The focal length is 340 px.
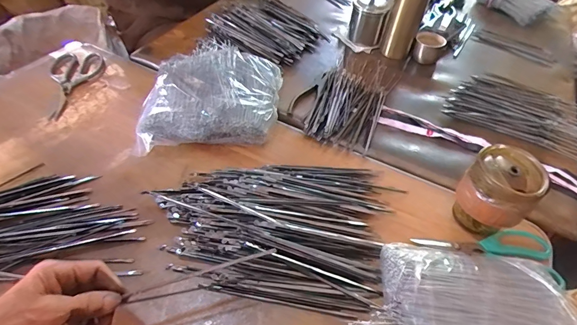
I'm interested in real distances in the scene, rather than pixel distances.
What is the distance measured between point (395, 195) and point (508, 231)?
0.158m

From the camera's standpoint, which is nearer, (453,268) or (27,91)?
(453,268)

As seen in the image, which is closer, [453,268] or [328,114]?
[453,268]

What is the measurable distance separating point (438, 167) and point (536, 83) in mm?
381

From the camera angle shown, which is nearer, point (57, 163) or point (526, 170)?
point (526, 170)

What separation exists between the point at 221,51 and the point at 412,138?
15.09 inches

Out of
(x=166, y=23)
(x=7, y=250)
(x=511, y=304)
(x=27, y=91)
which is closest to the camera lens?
(x=511, y=304)

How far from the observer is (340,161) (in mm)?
587

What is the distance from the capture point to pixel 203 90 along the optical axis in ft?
1.900

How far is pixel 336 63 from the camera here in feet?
2.378

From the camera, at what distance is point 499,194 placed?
41.5cm

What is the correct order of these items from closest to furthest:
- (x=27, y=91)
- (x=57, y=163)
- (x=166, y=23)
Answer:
(x=57, y=163) → (x=27, y=91) → (x=166, y=23)

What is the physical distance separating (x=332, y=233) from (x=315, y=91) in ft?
0.984

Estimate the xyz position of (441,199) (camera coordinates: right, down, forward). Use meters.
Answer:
(0.231, 0.056, 0.517)

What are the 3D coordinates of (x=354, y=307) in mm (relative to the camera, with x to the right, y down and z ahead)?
(78, 172, 407)

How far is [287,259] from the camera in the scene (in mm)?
427

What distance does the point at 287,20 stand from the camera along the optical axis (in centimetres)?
81.9

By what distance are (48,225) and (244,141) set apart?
292mm

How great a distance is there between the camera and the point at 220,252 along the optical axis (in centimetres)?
42.9

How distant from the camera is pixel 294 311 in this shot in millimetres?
402

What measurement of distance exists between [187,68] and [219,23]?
7.33 inches

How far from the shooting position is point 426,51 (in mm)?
749

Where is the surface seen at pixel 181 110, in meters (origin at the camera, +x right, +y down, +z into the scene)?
(-0.169, -0.082, 0.544)
